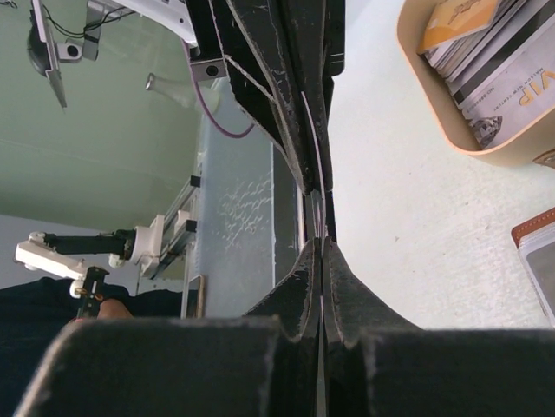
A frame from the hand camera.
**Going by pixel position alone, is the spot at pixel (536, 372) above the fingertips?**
No.

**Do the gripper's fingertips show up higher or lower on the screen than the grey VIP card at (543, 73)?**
The gripper's fingertips are lower in the frame.

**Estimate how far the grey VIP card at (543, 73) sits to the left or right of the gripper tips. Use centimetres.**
14.1 cm to the right.

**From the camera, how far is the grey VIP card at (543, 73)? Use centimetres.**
Maybe 23.8 cm.

